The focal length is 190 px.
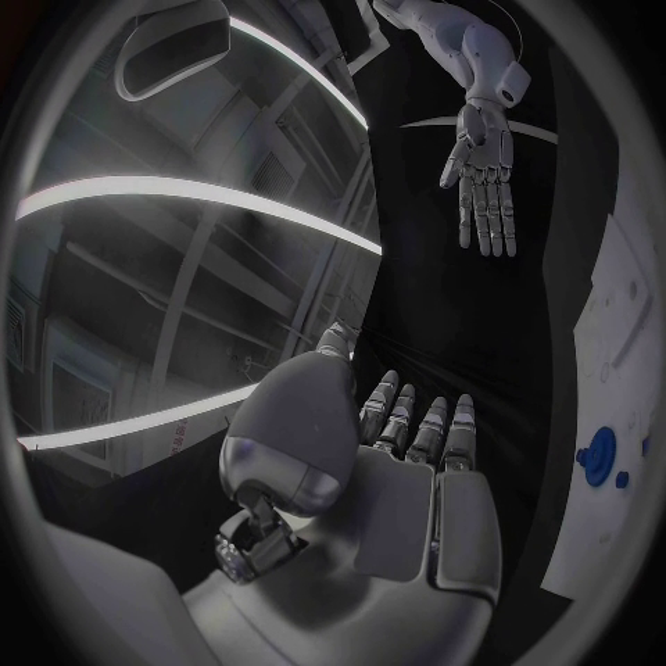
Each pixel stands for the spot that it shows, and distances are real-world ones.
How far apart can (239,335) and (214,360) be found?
16.86 inches

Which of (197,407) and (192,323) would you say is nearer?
(197,407)

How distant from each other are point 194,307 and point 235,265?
605mm

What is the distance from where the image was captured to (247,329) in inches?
88.66

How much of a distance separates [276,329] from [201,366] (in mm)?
1082

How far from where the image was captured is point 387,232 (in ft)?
4.59

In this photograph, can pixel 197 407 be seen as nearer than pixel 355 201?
Yes

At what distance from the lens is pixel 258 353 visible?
2.42 meters

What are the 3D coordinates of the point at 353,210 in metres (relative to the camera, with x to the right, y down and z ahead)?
(0.260, -1.445, 2.492)

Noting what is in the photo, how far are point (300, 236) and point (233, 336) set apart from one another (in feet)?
4.38

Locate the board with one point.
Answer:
(618, 403)

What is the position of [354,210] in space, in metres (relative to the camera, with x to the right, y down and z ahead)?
(0.282, -1.452, 2.503)

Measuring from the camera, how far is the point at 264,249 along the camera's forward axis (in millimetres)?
2053

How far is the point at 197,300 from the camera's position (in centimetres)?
176.2

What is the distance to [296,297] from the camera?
2.50 metres

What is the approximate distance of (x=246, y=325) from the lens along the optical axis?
87.73 inches

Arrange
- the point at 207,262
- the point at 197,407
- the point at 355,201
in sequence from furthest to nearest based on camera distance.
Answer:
the point at 355,201 > the point at 207,262 > the point at 197,407

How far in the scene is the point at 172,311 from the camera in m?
1.55
